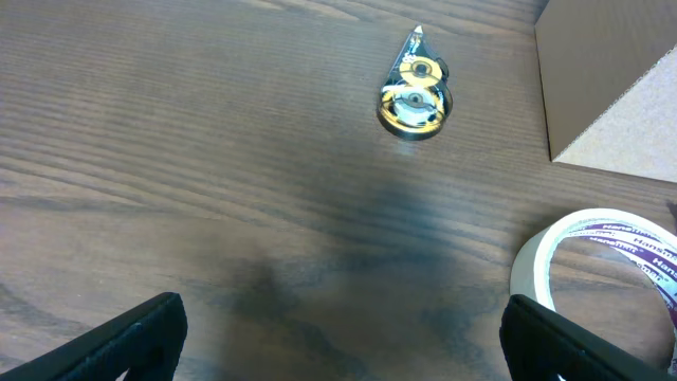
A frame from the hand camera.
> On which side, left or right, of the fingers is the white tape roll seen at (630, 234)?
Right
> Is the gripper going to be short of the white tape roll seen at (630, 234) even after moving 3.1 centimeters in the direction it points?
Yes
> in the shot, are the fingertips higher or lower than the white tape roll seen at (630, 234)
Lower
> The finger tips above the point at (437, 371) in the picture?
Yes
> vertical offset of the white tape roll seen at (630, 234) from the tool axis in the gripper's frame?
2.4 centimeters down
